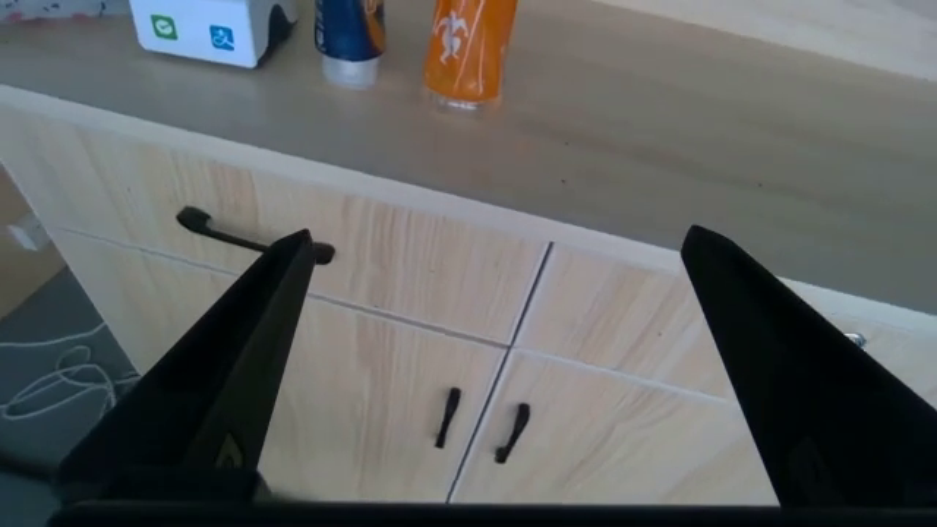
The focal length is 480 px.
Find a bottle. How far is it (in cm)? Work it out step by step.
Position in the image: (356, 49)
Edges: (316, 44), (385, 44)
Size in pixels = 385 - 316 = 69 px
Actual size ≈ 5.3 cm
Depth = focal length × actual size / size in pixels = 480 × 5.3 / 69 = 36.9 cm
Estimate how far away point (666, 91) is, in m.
0.473
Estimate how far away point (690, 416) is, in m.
0.457
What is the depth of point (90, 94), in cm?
34.8
